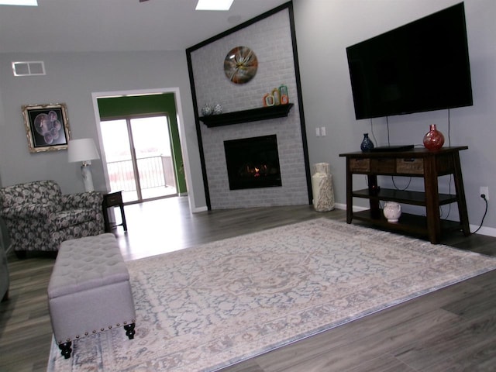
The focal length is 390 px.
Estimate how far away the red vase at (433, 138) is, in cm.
328.7
